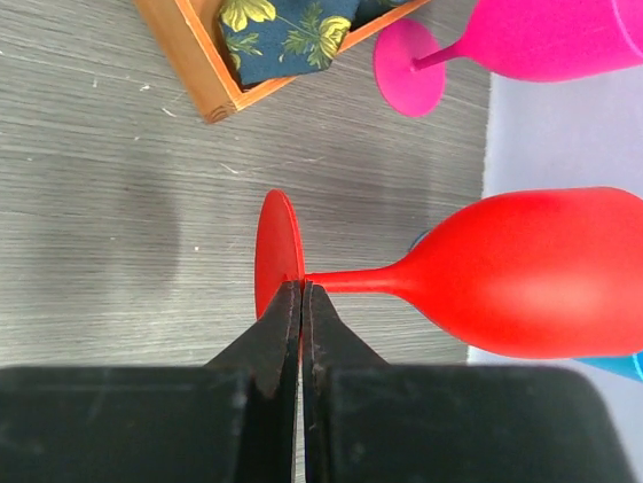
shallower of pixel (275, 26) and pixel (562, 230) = Pixel (562, 230).
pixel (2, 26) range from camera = 21.1 cm.
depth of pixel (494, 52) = 26.8 cm.
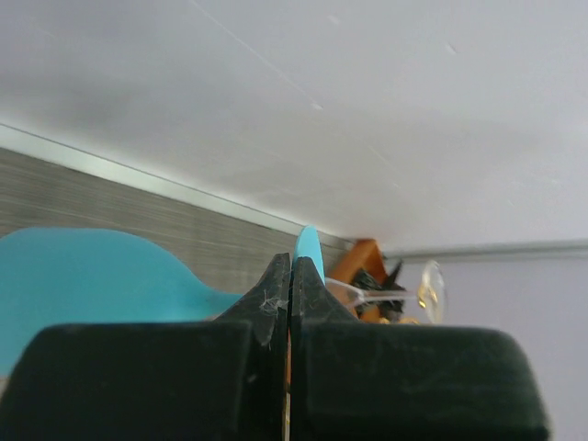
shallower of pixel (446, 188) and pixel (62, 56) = Pixel (62, 56).
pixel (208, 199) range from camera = 48.5 cm.
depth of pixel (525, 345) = 75.2 cm.
